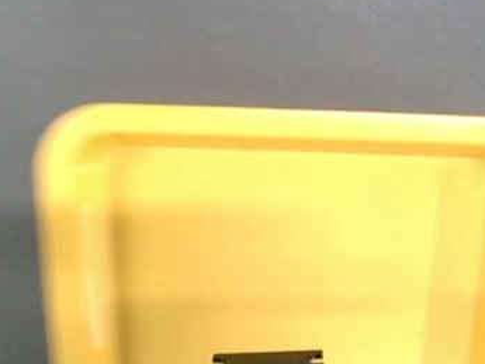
distance camera the tray at x=289, y=230
Answer: 31.0 cm
From the camera, how far is the surface at x=292, y=149?
Answer: 30.1 cm
In this picture, how far from the camera is the surface at x=238, y=75?
Answer: 30.1 cm
